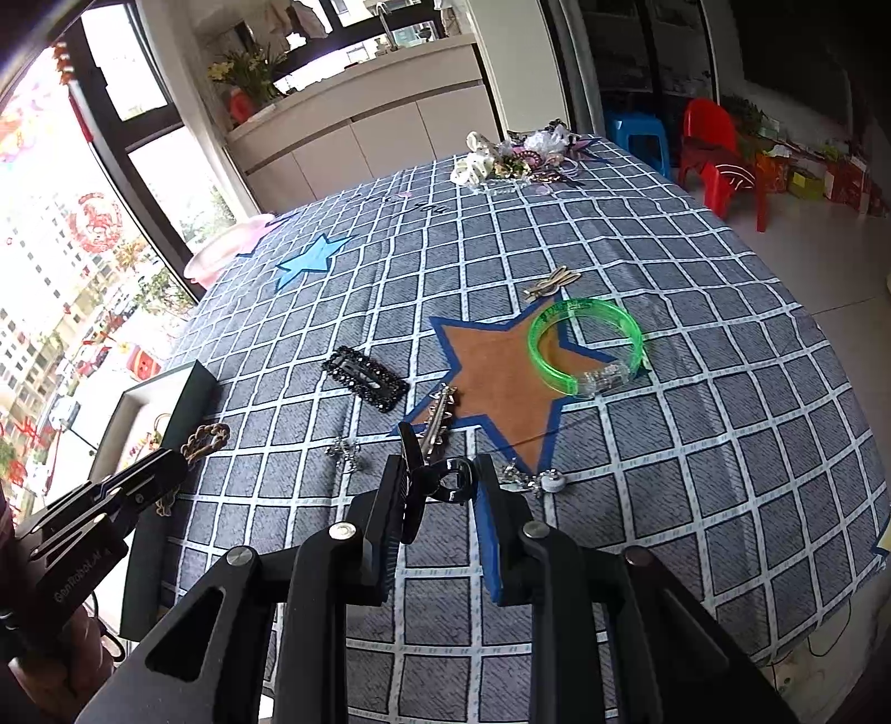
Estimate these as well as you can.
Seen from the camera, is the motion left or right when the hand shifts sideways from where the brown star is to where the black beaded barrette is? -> left
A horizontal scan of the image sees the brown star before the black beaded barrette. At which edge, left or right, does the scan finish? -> left
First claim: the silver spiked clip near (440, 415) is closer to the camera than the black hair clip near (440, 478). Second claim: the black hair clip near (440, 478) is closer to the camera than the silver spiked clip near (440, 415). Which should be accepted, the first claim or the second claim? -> the second claim
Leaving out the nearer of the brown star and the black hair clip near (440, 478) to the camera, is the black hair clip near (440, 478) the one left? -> no
